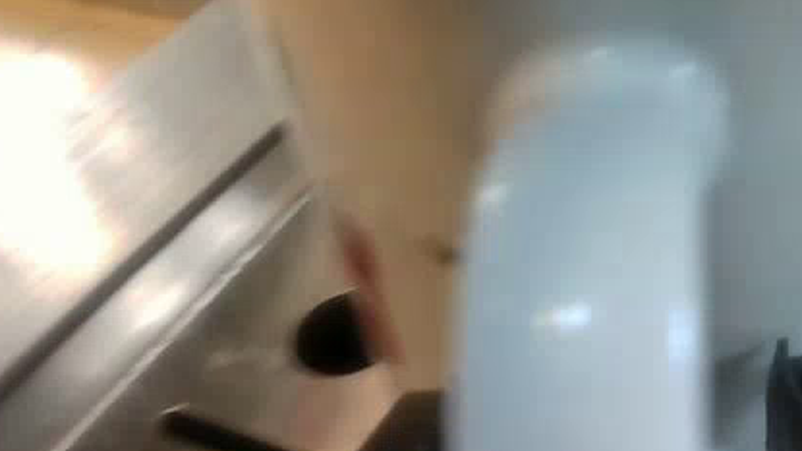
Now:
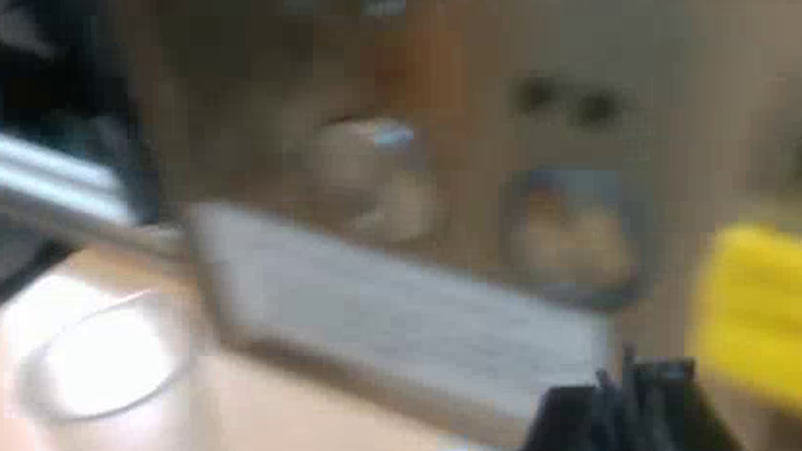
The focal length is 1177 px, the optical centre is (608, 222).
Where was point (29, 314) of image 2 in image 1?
out of view
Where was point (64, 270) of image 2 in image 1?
out of view
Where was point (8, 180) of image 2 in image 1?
out of view
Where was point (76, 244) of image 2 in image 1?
out of view
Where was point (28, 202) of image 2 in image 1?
out of view
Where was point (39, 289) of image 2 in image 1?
out of view
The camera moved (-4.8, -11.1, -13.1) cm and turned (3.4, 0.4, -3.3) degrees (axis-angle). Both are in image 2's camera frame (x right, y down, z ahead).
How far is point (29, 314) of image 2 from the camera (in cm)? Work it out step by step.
In image 1: out of view, so can't triangulate
Depth by eye ~ 57.2 cm
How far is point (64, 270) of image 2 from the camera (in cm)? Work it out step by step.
In image 1: out of view, so can't triangulate
Depth by eye ~ 59.8 cm
